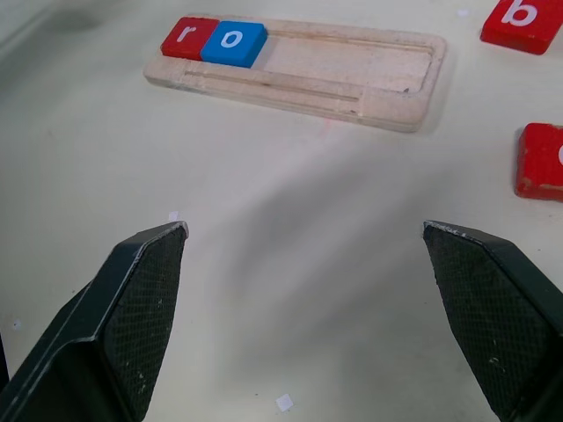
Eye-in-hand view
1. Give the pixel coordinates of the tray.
352,75
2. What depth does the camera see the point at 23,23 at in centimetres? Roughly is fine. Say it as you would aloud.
thirty centimetres
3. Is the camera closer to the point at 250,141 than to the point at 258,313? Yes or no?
no
